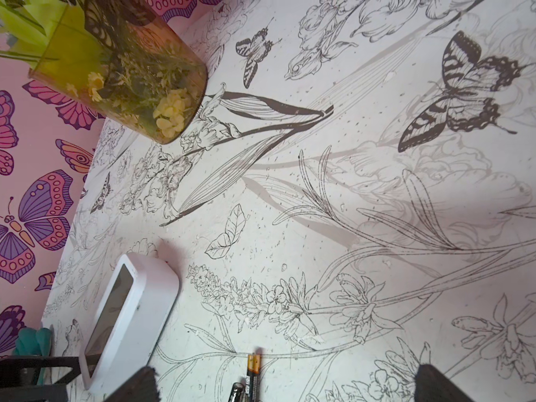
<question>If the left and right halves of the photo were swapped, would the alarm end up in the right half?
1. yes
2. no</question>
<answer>1</answer>
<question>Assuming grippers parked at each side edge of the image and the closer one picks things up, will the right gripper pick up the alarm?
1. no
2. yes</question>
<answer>1</answer>
